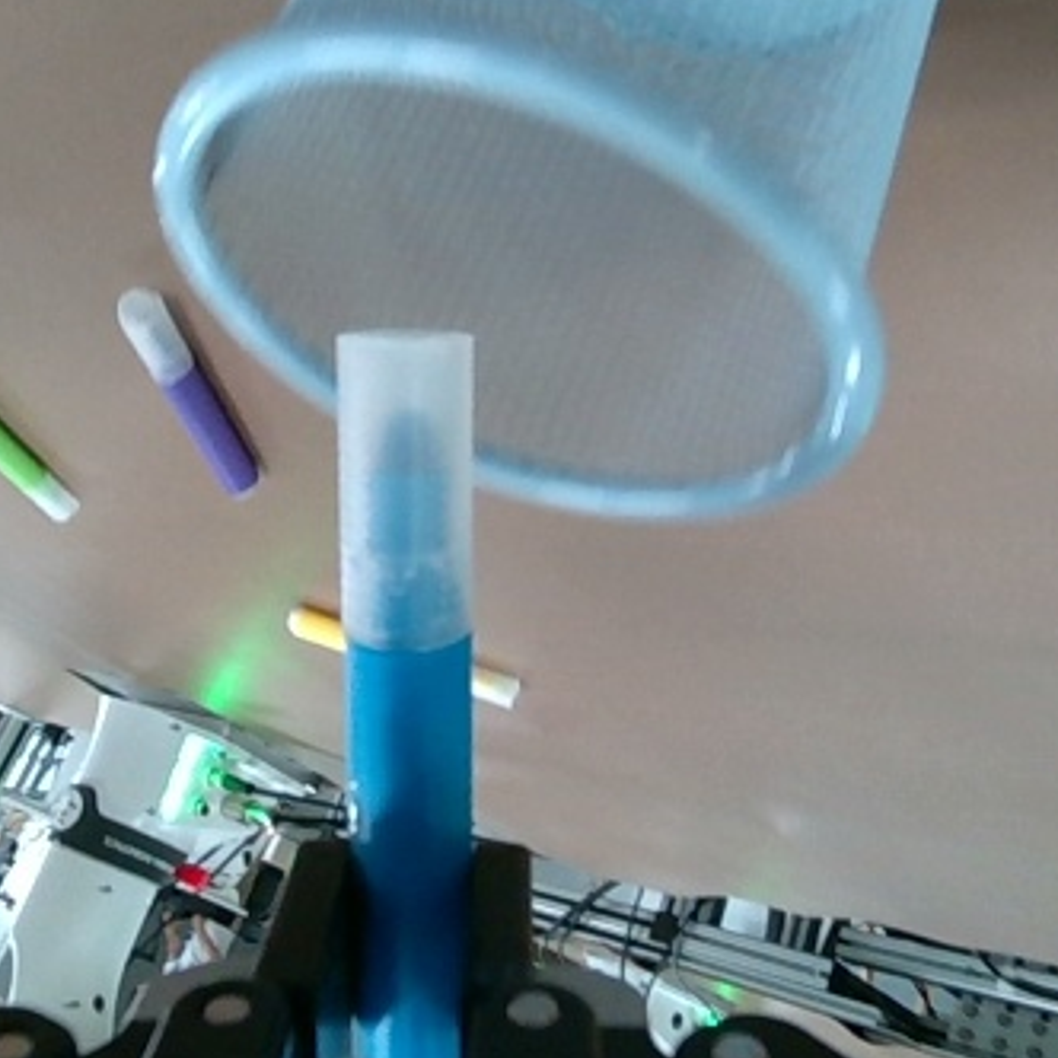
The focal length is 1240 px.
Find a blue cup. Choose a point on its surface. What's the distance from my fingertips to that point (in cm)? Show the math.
Where the fingertips would meet: pixel (420, 919), depth ≈ 16.4 cm
Blue cup: pixel (568, 113), depth ≈ 11.2 cm
Forward = object depth - fingertip depth = 11.2 - 16.4 = -5.2 cm
Right of the fingertips ≈ 1.7 cm
Down from the fingertips ≈ -9.2 cm
Total distance = sqrt(forward^2 + right^2 + down^2) = sqrt((-5.2)^2 + 1.7^2 + (-9.2)^2) = 10.7 cm
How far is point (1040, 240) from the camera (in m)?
0.24
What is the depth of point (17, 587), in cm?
94.4
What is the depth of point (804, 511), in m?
0.38
